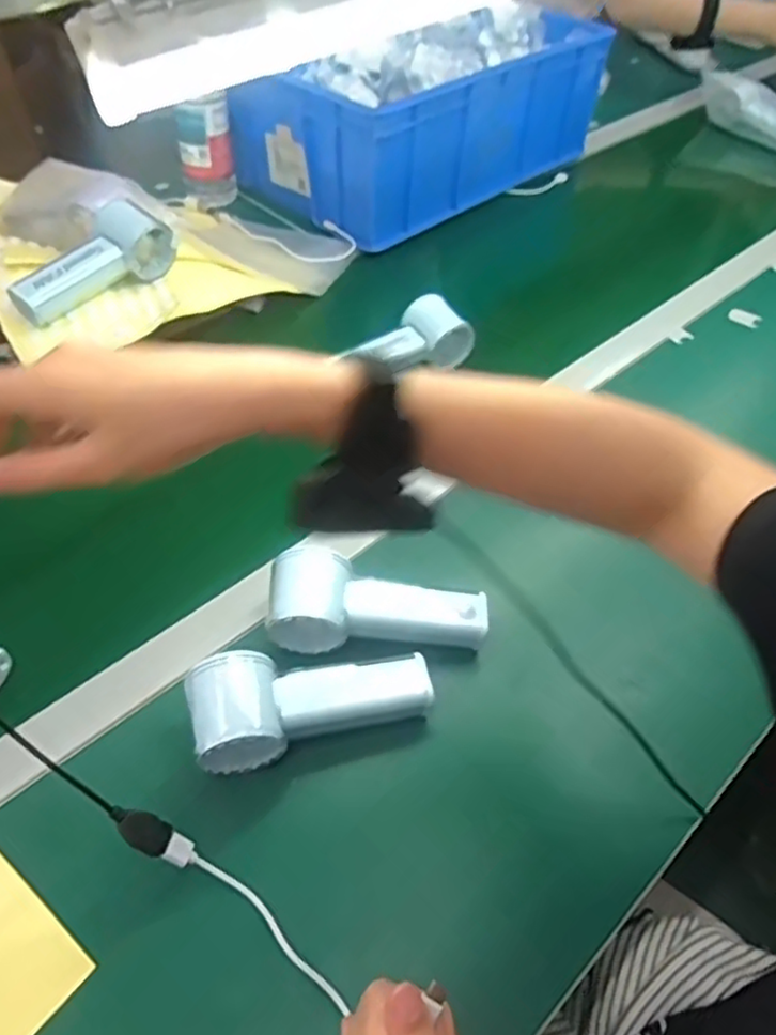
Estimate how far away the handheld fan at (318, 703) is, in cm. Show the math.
Edges: (190, 720), (428, 673)
Physical size: about 15.6 cm
Size in the image = sqrt((428 - 190)^2 + (720 - 673)^2) = 243 px
Focal length: about 730 px
Distance = focal length * physical size / size in the image = 730 * 15.6 / 243 = 46.9 cm
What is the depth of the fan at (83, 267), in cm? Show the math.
Edges: (33, 325), (157, 218)
Physical size: about 15.2 cm
Size in the image = sqrt((157 - 33)^2 + (325 - 218)^2) = 164 px
Distance = focal length * physical size / size in the image = 730 * 15.2 / 164 = 67.7 cm
